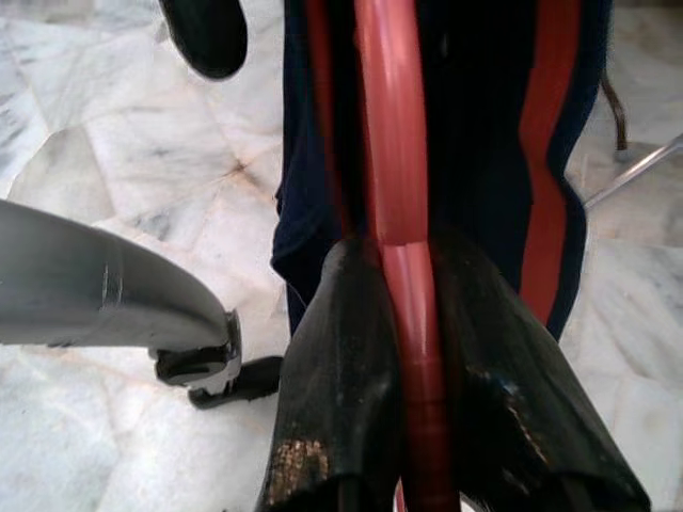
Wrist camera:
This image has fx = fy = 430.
1. I want the one farther from the camera, point column 163, row 360 or point column 18, row 59.
Point column 18, row 59
2. What's the depth of point column 156, row 473 in this frame?
Around 70.8 cm
3. Tell me which of point column 183, row 303 and point column 54, row 114 sits nearer to the lens.
Point column 183, row 303
4. Could you work out the distance between point column 183, row 303 and point column 208, row 310?
Around 5.6 cm
5. please estimate depth for point column 208, row 310
Around 44.6 cm
6. I'm wondering how far point column 163, row 360 is from point column 18, row 59.
Around 114.9 cm
7. In three-dimensional space, how far apart are point column 156, row 473 and point column 681, row 289?
Around 105.2 cm
8. How far into the scene is point column 681, row 289, counting from the camera?
Around 86.6 cm
